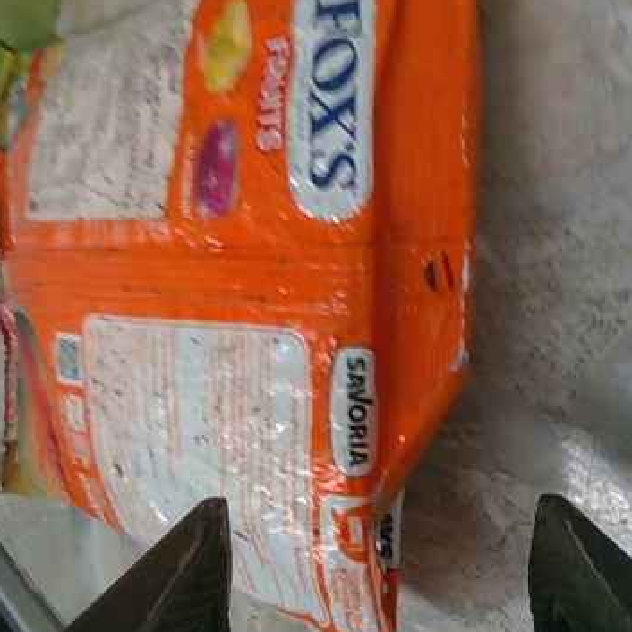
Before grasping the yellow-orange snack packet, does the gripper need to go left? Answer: Yes
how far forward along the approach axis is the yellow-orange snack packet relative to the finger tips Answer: Around 0.052 m
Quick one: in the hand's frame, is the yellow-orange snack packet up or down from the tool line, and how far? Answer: Up by 0.035 m
